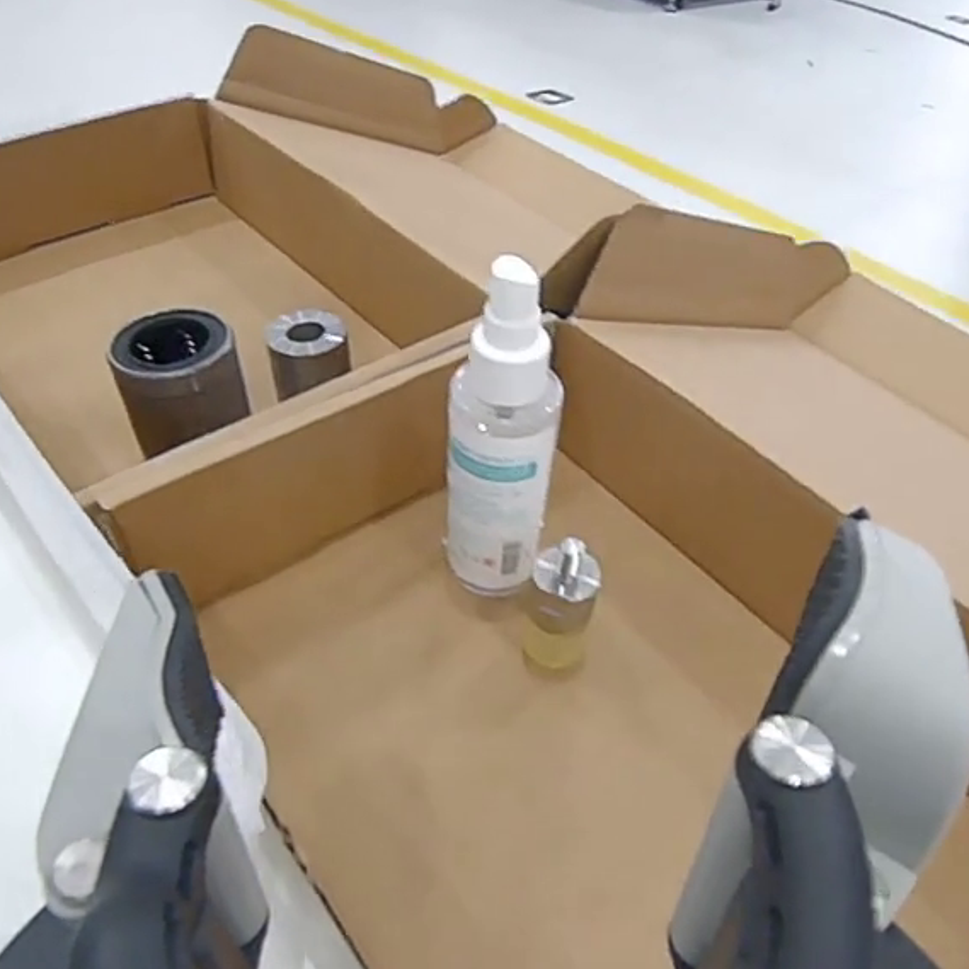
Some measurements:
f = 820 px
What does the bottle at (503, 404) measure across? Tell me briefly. About 39mm across.
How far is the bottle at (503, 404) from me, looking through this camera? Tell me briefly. Somewhere near 275mm.
